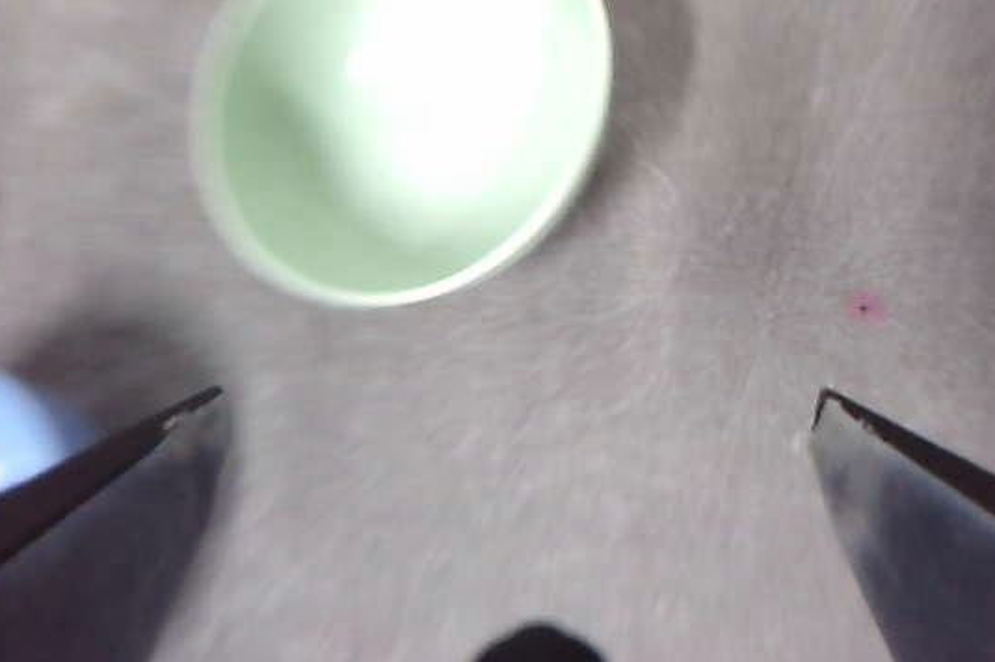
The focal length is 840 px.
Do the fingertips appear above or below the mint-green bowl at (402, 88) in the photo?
below

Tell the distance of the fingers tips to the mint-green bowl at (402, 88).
roughly 0.197 meters

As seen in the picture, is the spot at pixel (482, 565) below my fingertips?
yes

